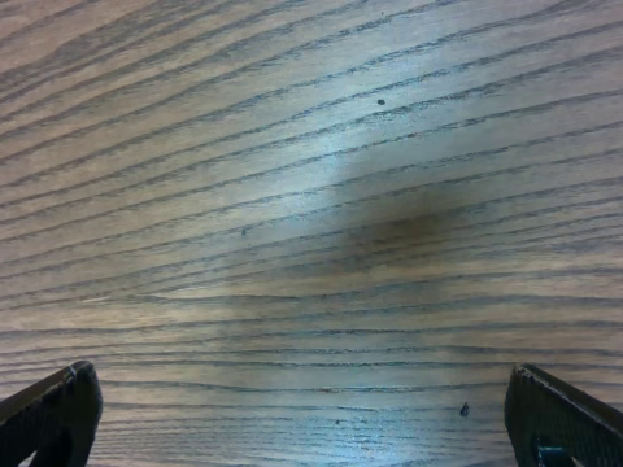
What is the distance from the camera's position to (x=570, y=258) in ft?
0.450

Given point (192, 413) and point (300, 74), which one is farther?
point (192, 413)

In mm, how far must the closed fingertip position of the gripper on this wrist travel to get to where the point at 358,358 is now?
62

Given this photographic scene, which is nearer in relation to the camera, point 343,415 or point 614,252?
point 614,252

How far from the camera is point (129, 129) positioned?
6.14 inches

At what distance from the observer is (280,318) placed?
155mm

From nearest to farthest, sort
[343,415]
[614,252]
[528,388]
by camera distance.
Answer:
[528,388] < [614,252] < [343,415]

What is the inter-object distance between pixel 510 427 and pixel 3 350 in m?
0.196

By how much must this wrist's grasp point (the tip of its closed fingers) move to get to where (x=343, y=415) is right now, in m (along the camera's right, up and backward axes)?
(0.015, -0.033, -0.061)

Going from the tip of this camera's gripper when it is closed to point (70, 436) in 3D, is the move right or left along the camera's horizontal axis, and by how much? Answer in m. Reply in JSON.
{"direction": "left", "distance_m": 0.046}

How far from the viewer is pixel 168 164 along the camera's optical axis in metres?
0.155

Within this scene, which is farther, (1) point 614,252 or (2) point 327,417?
(2) point 327,417

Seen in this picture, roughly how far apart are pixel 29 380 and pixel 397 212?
170 mm

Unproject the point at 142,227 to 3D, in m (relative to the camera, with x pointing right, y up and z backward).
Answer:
(-0.065, 0.002, -0.160)

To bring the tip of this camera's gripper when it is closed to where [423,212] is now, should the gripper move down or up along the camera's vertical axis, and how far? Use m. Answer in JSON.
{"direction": "up", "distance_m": 0.042}

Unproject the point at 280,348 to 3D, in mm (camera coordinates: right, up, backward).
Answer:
(-11, -43, -157)

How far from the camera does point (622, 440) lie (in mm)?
63

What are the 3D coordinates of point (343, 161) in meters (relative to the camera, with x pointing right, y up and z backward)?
(0.011, 0.025, -0.145)

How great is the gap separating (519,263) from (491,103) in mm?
53

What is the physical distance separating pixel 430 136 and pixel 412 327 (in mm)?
65

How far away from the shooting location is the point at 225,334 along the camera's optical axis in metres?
0.160

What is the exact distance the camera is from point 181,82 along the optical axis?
0.495ft

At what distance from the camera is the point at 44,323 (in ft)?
0.565

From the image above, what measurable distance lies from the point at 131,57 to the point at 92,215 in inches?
2.45

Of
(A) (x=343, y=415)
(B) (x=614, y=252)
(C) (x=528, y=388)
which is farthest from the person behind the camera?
(A) (x=343, y=415)

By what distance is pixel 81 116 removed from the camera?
15.9 cm

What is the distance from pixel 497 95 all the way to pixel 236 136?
0.088 m
